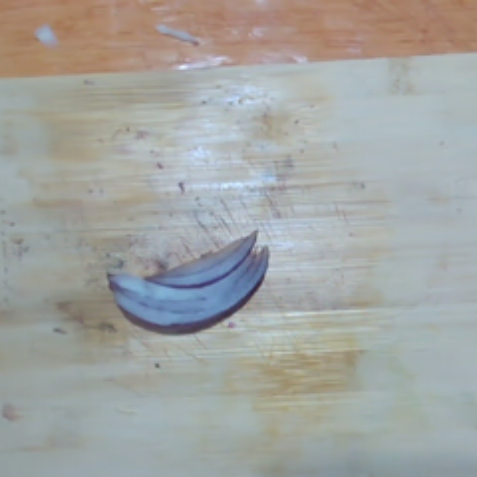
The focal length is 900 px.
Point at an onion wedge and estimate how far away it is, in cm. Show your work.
Location: (191, 293)
Endpoints: (122, 311), (267, 269)
Apparent size = √((267 - 122)² + (311 - 269)²) = 151 px
Actual size ≈ 6.8 cm
Depth = focal length × actual size / apparent size = 900 × 6.8 / 151 = 40.5 cm
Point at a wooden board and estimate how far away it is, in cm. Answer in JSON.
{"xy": [410, 237], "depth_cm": 40.5}
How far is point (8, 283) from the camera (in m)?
0.407
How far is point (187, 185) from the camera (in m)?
0.406
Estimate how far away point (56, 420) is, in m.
0.409
